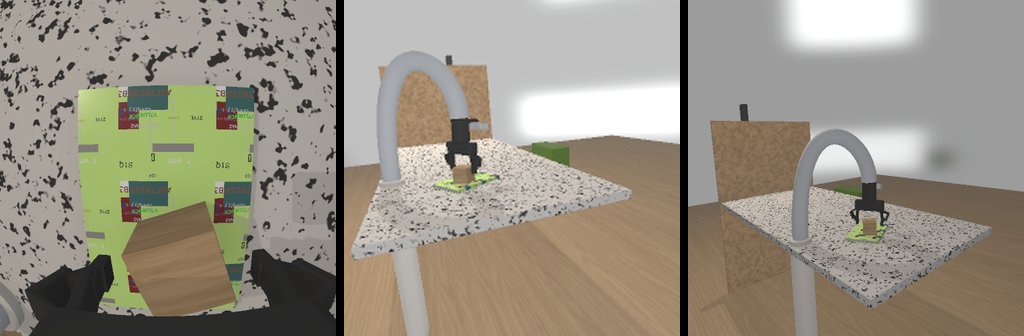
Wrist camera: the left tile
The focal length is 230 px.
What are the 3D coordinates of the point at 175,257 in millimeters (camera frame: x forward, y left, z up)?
(123, -4, -50)

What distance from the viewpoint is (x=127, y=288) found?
0.192 metres

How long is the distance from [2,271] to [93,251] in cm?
15.9

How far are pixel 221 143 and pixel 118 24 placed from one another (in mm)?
133

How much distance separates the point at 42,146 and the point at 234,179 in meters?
0.169

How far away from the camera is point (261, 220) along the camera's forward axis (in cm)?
18.6

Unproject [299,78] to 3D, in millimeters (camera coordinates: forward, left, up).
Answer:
(165, -113, 78)

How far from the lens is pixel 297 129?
17.2 cm

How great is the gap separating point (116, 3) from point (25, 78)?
10.9 cm

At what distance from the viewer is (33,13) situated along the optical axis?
170 mm

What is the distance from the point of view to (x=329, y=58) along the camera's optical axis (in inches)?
6.26

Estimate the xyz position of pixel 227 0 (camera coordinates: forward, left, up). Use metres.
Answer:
(0.159, -0.050, 0.146)

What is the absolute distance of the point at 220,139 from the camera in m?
0.167

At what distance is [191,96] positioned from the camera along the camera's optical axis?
0.163 m

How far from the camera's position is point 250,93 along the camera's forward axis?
16.0 centimetres

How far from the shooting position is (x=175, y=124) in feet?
0.549
